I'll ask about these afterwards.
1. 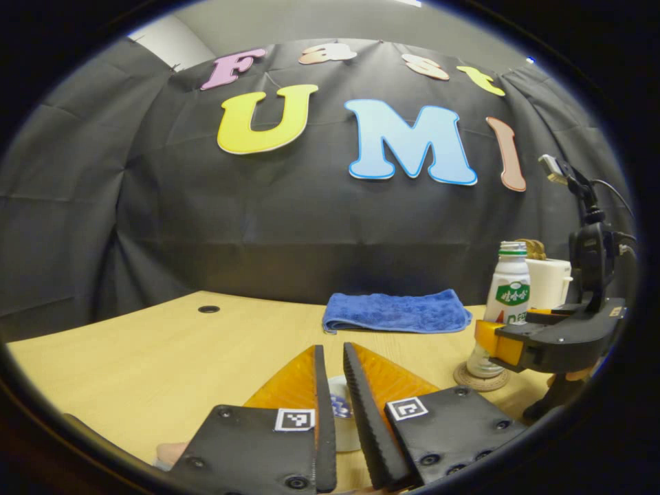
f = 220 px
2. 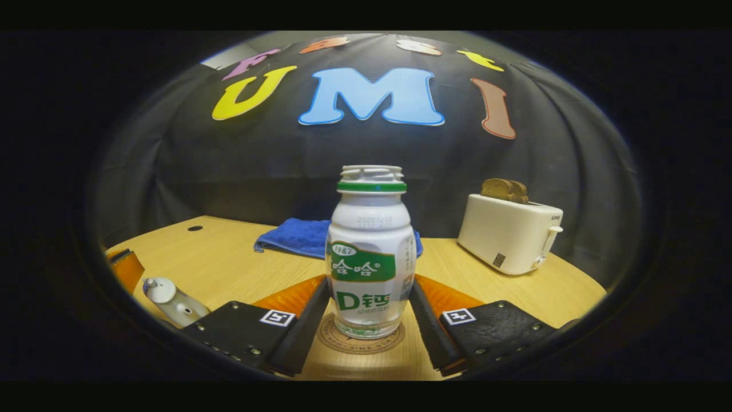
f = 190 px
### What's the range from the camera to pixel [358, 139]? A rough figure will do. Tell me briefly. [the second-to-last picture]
Pixel [358, 139] has a depth from the camera of 57 centimetres.

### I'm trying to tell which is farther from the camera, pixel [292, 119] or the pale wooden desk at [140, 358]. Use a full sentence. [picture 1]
Depth comparison of pixel [292, 119] and the pale wooden desk at [140, 358]: the farther is pixel [292, 119].

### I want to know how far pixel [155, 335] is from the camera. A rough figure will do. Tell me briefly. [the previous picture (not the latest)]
The camera's distance to pixel [155, 335] comes out to 31 centimetres.

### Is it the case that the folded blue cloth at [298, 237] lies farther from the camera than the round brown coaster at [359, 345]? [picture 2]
Yep

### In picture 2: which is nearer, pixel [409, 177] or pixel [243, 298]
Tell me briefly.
Depth-wise, of pixel [409, 177] and pixel [243, 298], the nearer is pixel [243, 298].

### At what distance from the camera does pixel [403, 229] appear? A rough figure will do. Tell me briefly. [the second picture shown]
The camera's distance to pixel [403, 229] comes out to 11 centimetres.

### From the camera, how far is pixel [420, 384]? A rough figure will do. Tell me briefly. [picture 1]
The z-distance from the camera to pixel [420, 384] is 8 centimetres.

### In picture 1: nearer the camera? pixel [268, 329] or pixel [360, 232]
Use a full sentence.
Measured from the camera, the closer of pixel [268, 329] and pixel [360, 232] is pixel [268, 329].

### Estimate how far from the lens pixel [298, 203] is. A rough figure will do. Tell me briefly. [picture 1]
In camera coordinates, pixel [298, 203] has a depth of 60 centimetres.

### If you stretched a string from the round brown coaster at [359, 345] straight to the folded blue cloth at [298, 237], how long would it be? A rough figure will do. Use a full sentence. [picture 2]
A straight line from the round brown coaster at [359, 345] to the folded blue cloth at [298, 237] would be 30 centimetres long.

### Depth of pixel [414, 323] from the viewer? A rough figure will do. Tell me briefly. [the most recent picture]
The camera's distance to pixel [414, 323] comes out to 17 centimetres.

